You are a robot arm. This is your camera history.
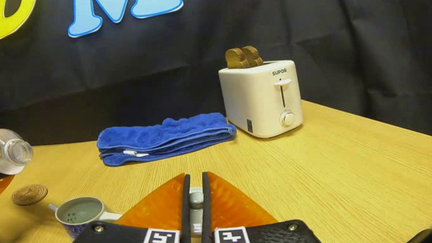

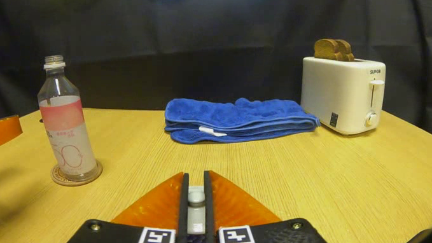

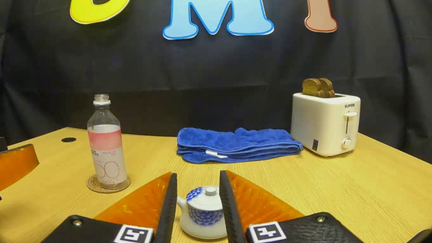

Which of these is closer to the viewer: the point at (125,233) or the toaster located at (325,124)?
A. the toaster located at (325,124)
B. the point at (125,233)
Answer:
B
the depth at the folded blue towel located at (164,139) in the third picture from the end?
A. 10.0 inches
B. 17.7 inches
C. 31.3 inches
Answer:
B
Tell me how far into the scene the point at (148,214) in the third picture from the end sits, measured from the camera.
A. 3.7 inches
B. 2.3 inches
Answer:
A
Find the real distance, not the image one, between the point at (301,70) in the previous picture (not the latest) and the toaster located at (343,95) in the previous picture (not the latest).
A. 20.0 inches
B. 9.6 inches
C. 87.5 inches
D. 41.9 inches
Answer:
B
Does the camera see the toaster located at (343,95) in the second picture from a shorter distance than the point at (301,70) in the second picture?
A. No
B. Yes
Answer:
B
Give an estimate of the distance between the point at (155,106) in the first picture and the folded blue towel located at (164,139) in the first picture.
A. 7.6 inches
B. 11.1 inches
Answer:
A
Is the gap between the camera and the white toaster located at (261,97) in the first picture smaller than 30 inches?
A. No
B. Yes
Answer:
B
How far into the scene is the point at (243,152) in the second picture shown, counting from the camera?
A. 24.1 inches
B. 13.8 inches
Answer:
B
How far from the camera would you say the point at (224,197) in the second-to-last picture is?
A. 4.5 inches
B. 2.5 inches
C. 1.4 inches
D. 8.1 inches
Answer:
A
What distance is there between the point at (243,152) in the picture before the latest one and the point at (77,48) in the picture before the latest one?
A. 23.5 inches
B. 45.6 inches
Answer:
A
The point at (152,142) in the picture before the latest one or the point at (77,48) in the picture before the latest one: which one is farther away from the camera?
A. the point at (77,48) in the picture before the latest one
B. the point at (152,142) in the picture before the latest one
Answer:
A
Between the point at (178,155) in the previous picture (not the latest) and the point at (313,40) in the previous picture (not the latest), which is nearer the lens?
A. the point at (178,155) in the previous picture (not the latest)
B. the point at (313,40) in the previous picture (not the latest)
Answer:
A
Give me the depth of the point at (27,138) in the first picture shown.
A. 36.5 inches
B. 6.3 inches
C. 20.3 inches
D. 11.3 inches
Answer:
C
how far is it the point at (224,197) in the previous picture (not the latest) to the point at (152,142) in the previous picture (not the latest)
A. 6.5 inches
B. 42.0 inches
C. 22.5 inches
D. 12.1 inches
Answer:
D
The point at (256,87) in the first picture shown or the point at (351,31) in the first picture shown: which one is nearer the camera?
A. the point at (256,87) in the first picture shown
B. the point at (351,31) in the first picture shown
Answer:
A
